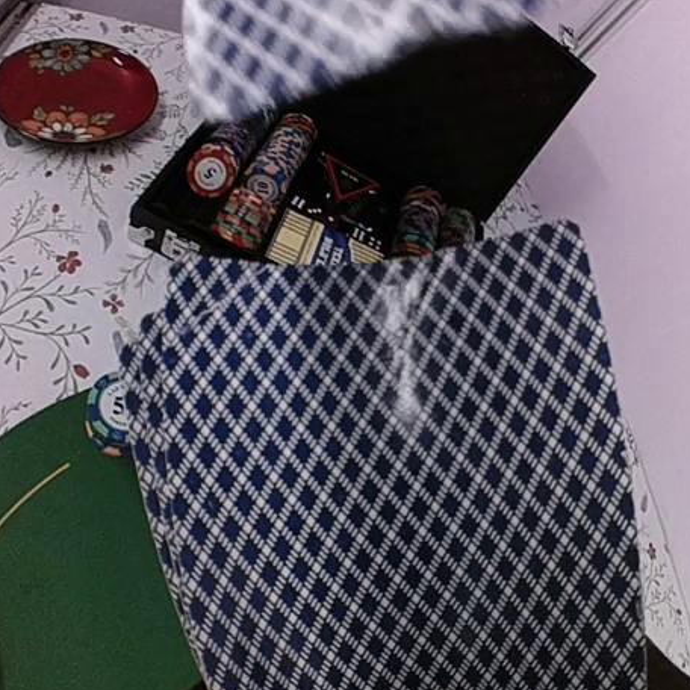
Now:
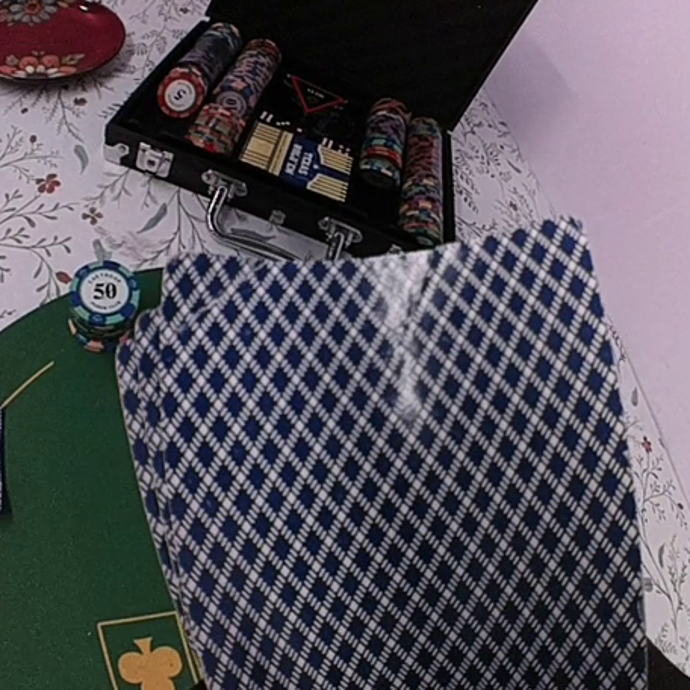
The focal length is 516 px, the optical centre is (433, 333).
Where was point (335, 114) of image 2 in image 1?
[367, 198]
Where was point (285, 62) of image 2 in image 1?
[320, 140]
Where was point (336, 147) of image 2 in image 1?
[367, 240]
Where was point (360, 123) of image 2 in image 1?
[393, 211]
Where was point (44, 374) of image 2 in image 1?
[59, 476]
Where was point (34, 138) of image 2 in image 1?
[56, 207]
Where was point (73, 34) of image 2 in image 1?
[104, 89]
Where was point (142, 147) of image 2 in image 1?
[168, 235]
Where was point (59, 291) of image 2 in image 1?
[77, 386]
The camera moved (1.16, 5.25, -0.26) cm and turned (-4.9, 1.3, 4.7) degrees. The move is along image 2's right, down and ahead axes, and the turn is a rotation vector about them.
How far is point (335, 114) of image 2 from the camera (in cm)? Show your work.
Same point in image 1: (367, 198)
Lens distortion: too large to triangulate
Estimated depth ≈ 47.2 cm
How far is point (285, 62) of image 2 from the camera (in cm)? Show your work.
Same point in image 1: (320, 140)
Lens distortion: too large to triangulate
Estimated depth ≈ 45.5 cm
